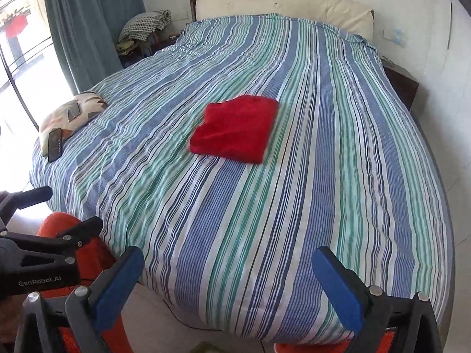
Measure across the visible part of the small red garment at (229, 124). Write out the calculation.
Real span ≈ 17.5 cm
Endpoints: (203, 120), (270, 132)
Span in the image = √((270 - 203)² + (132 - 120)²) = 68 px
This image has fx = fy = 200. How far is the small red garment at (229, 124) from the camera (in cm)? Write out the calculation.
Depth = focal length · real span / span in the image = 200 · 17.5 / 68 = 51.5 cm
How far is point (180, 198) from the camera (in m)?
0.400
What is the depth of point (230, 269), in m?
0.308
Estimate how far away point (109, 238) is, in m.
0.392
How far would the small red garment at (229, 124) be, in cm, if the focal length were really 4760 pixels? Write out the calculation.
Depth = focal length · real span / span in the image = 4760 · 17.5 / 68 = 1225.0 cm
